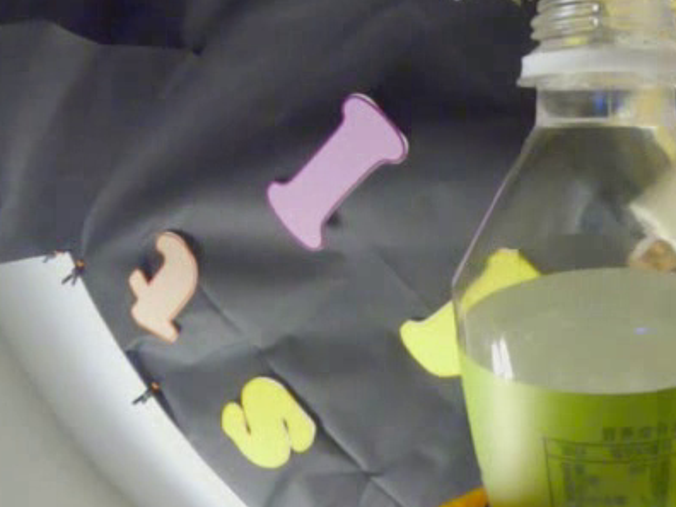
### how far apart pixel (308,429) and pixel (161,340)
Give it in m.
Roughly 0.465 m in a straight line.

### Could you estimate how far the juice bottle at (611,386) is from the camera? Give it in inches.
Its depth is about 3.0 in.

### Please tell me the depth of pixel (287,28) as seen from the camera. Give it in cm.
That's 97.4 cm.

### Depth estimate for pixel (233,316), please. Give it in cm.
The depth is 112.8 cm.

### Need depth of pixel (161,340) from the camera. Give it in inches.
Pixel (161,340) sits about 50.9 in away.

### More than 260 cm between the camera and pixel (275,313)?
No

